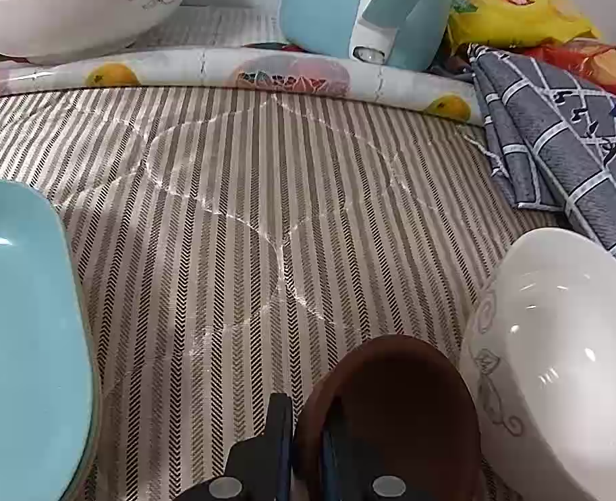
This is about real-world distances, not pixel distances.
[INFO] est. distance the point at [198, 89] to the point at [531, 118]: 22.7cm
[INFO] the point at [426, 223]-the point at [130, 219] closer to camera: The point at [130, 219]
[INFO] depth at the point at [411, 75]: 28.4cm
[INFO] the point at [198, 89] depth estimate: 26.8cm
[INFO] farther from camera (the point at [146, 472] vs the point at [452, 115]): The point at [452, 115]
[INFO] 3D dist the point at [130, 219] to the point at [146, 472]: 11.9cm
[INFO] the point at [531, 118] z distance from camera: 24.3cm
